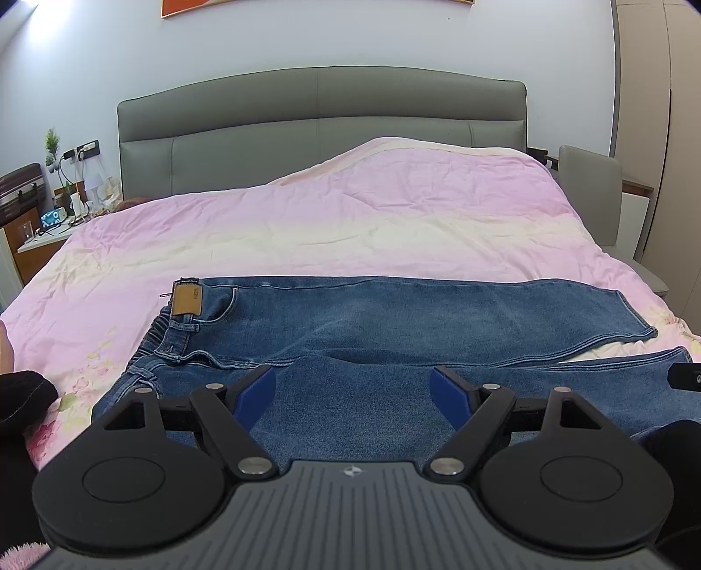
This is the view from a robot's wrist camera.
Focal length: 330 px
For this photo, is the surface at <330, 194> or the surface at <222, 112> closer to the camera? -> The surface at <330, 194>.
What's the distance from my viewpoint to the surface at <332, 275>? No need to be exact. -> 64 cm.
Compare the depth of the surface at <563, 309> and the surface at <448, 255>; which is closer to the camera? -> The surface at <563, 309>.
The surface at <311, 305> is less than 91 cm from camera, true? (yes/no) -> Yes.
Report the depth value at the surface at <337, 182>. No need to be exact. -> 108 cm.
